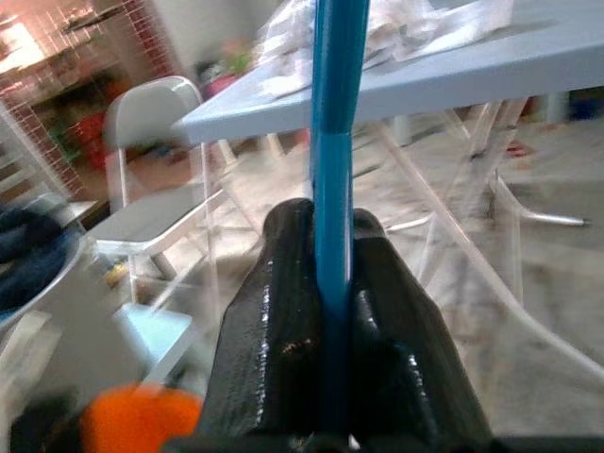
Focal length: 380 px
Input: Is the spot at (334, 327) nearer to the camera than the spot at (383, 81), or the other way round? Tell me briefly.
Output: The spot at (334, 327), by the look of it.
Input: Does the spot at (455, 68) or the spot at (210, 207) sit farther from the camera? Tell me briefly.
Output: The spot at (210, 207) is the more distant one.
Input: If I'm looking through this camera, how far away is the spot at (482, 155)? Tell me briefly.
Output: Roughly 71.7 cm from the viewpoint.
Input: I'd like the distance from the camera to the spot at (528, 347). Tell me briefly.
Output: Around 88.4 cm.
Input: Distance of the spot at (481, 324) from the lens? Tell me briefly.
Output: That's 97.2 cm.
Input: I'd like to know the distance between the spot at (210, 207) and the spot at (455, 68). Tell me briefly.
Output: Around 85.7 cm.
